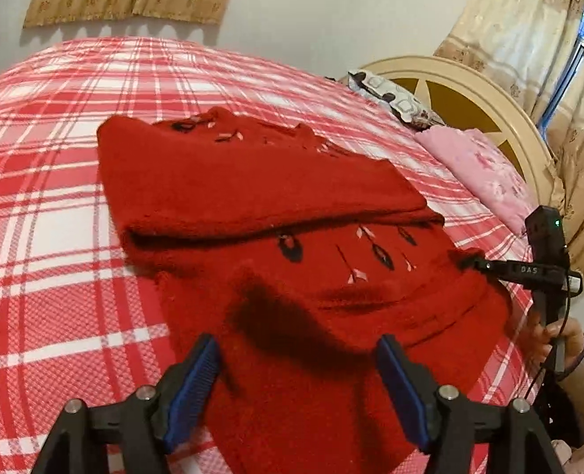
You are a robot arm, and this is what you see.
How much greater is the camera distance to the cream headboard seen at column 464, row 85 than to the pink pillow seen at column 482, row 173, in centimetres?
33.3
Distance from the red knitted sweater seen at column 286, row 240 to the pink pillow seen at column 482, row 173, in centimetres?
95.4
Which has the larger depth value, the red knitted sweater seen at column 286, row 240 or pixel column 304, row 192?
pixel column 304, row 192
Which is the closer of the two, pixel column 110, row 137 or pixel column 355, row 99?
pixel column 110, row 137
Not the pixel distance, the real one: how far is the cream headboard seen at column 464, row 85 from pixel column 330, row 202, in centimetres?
155.1
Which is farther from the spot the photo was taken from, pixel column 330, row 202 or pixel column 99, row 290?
pixel column 330, row 202
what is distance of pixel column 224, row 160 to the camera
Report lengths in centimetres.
21.7
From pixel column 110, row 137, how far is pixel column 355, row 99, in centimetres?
117.1
